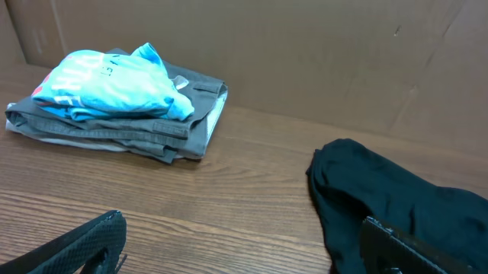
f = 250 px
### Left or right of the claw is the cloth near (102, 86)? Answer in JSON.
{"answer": "left"}

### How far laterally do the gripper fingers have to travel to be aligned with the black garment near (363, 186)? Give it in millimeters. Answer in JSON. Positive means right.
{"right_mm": 179}

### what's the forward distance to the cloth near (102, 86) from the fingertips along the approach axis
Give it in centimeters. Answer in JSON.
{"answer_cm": 25.6}

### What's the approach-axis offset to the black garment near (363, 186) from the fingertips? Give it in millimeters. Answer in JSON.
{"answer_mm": 233}

